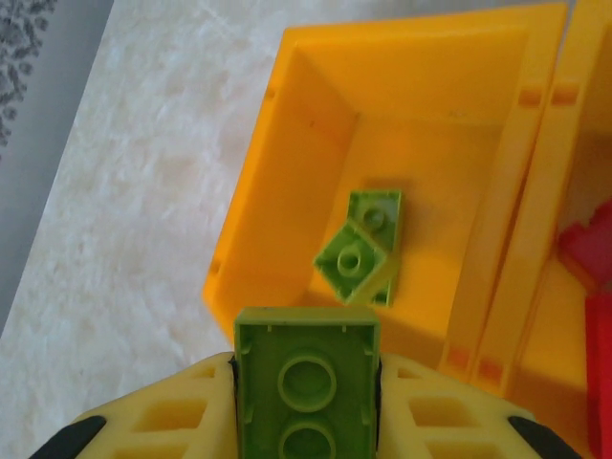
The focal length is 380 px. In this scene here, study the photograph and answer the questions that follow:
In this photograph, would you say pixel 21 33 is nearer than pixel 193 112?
No

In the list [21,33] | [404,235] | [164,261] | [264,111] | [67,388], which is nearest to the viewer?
[264,111]

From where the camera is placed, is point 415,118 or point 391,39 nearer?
point 391,39

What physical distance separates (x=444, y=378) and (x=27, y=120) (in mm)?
578

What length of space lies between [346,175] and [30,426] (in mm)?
410

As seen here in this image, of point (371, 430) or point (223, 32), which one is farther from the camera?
point (223, 32)

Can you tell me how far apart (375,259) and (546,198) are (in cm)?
9.0

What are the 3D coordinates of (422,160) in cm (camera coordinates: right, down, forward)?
(6.7, -4.2, 21.7)

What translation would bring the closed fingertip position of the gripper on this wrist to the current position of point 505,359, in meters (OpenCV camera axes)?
(0.059, 0.002, 0.018)

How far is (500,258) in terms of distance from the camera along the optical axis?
0.119 metres

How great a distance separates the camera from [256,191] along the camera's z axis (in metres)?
0.180

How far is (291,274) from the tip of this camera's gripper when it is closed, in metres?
0.126

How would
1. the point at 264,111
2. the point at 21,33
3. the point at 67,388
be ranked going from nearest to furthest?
the point at 264,111, the point at 67,388, the point at 21,33

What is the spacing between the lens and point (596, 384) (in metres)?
0.141

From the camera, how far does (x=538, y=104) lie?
0.121 meters

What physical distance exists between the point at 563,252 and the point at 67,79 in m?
0.589

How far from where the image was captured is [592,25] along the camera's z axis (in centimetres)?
11.7

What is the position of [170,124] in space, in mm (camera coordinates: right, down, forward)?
(-128, -103, 354)

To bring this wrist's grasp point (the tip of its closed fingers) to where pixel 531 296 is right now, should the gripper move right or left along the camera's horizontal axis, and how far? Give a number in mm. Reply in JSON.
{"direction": "right", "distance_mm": 66}

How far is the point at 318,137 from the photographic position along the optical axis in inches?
8.29

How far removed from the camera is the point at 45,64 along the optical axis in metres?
0.477

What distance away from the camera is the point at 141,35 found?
414 mm

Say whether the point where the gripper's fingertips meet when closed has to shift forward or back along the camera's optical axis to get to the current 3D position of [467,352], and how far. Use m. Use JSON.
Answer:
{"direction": "forward", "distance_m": 0.024}

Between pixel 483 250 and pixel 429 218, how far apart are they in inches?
3.50

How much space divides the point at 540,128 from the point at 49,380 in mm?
462

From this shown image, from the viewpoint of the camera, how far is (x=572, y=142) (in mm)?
114

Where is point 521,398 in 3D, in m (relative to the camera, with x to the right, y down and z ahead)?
(0.098, 0.075, 0.169)
